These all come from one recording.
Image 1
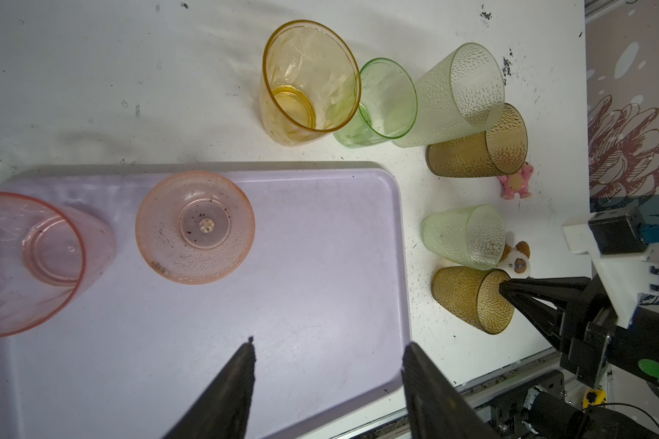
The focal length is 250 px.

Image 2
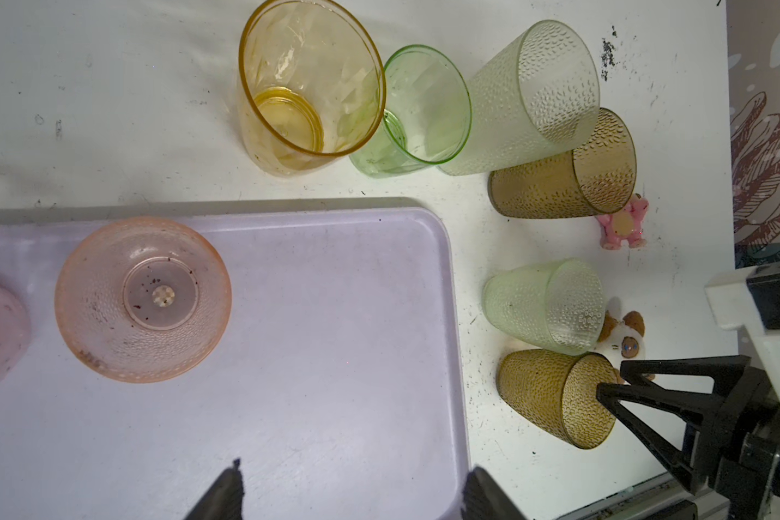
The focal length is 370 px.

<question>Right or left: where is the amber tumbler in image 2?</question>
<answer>Right.</answer>
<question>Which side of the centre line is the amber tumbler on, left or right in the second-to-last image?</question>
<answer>Right.</answer>
